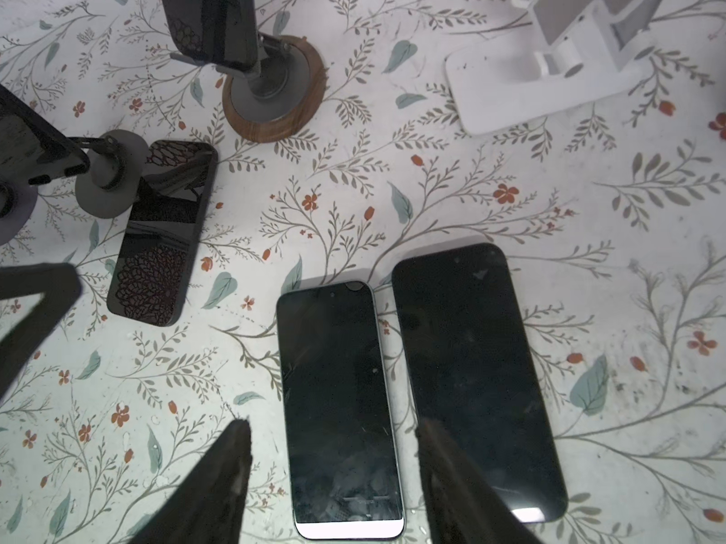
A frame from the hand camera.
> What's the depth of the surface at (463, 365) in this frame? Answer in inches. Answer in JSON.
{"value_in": 7.6}
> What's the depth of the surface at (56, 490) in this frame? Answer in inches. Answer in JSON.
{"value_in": 8.8}
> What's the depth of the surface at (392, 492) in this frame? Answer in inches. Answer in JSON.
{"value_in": 7.4}
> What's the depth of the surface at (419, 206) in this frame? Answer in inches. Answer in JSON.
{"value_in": 8.7}
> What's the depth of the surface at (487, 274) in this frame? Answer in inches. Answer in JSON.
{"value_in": 7.8}
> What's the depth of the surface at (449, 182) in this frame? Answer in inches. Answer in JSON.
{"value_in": 8.7}
